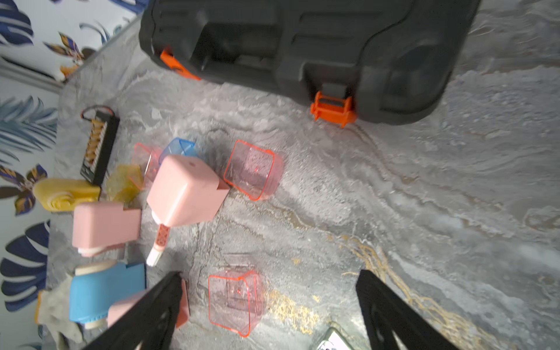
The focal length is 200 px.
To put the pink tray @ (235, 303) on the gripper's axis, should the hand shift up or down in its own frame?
Down

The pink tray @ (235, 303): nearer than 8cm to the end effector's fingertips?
No

